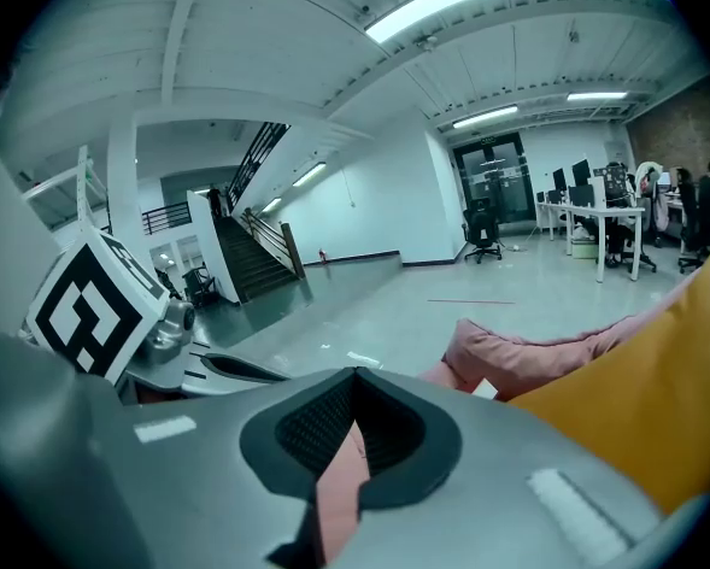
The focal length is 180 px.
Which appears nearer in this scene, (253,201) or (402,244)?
(402,244)

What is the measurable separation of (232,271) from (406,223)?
3352 mm

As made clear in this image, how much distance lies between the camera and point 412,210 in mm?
3051

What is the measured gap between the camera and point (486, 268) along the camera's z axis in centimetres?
231.4

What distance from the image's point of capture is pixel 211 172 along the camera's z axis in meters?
5.438

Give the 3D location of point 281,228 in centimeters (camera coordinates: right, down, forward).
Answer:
(-161.8, -121.9, 375.4)

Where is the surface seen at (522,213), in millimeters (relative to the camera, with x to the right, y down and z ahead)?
(4357, -1815, 3503)

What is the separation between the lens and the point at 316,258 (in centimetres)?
532.4

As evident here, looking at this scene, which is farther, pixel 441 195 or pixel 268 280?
pixel 268 280

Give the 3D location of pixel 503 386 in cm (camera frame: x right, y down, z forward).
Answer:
(34.8, 24.6, 32.7)

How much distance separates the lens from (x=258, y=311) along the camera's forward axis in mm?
2401

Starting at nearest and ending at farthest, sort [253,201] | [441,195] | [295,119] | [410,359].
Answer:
[410,359] < [295,119] < [441,195] < [253,201]

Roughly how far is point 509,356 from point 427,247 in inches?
121.07

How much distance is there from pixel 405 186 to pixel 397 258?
1.362m

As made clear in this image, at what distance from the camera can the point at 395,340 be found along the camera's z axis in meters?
1.505

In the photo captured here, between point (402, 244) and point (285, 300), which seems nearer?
point (285, 300)

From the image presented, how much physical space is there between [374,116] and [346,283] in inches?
114.64

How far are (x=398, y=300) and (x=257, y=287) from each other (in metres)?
2.841

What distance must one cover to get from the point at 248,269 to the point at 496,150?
687.8 cm

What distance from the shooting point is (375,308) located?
2.204m

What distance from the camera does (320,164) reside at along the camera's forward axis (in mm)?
3381

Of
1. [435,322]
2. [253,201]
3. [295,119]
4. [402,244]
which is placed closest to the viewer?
[435,322]

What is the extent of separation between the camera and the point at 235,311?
2759mm
